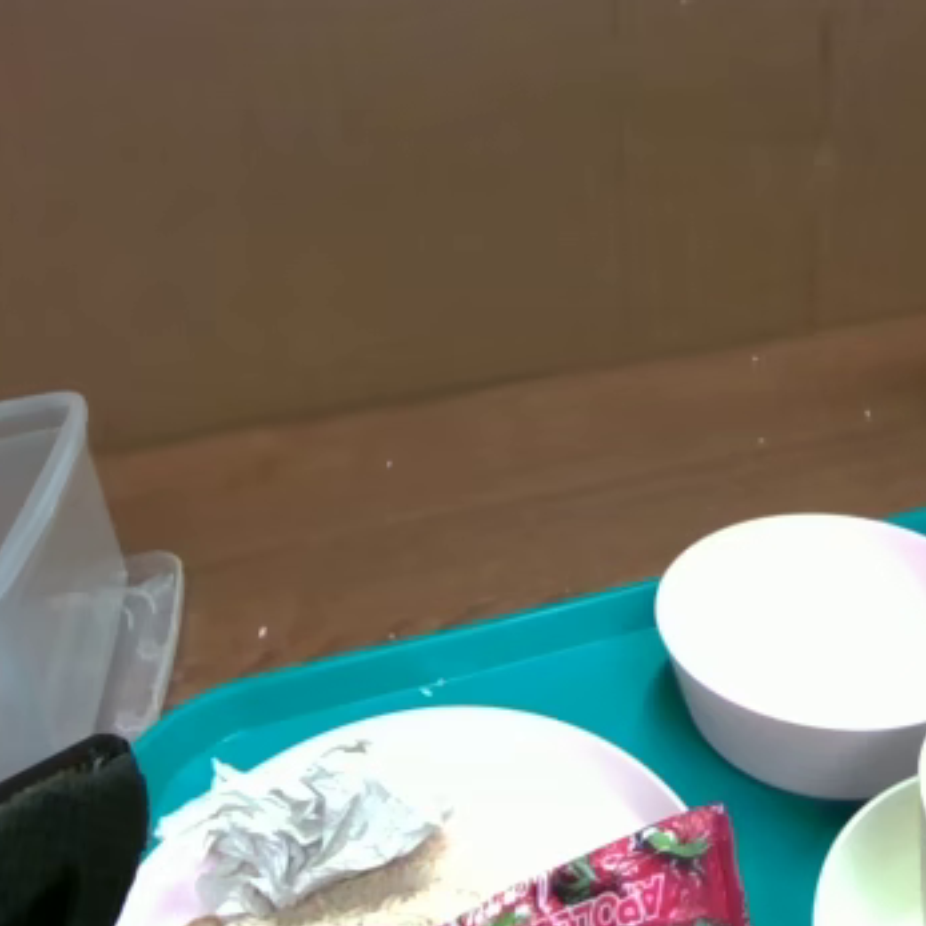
To be level with the round white plate near (543, 783), the gripper must still advance one hundred fifty-one millimetres.
To be level with the teal plastic serving tray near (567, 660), the gripper must still advance two hundred twenty-three millimetres.
To be level with the white paper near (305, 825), the gripper must still advance one hundred eight millimetres.
